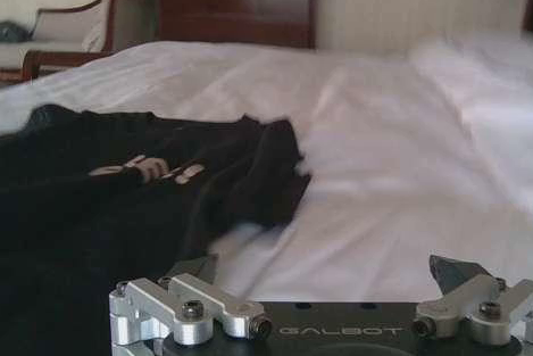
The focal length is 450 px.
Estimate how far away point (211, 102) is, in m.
0.91
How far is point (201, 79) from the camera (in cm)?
109.5
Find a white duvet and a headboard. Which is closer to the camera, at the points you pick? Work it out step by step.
White duvet: at (509, 155), depth ≈ 63.2 cm
Headboard: at (214, 9), depth ≈ 308.4 cm
Comparison: 63.2 < 308.4
Closer: white duvet
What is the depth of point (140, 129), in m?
0.72
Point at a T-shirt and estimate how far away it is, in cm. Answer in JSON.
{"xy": [75, 204], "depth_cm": 44.8}
